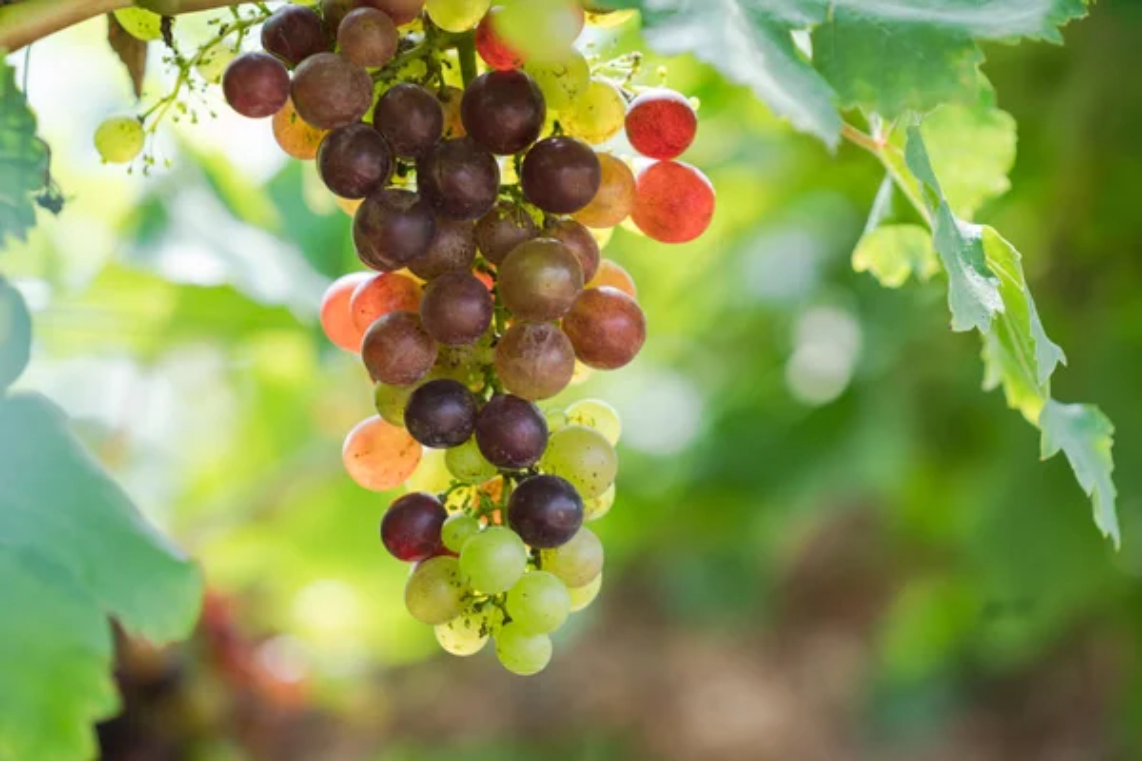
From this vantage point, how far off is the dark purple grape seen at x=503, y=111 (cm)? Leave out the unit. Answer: 40.5
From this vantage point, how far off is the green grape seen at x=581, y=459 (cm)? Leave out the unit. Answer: 43.3
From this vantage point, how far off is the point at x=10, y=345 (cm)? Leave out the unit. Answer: 41.6
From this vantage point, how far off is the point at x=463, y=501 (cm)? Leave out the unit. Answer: 44.6
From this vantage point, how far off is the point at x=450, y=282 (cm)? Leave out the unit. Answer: 41.0
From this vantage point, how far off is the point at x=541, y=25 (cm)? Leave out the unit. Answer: 38.5
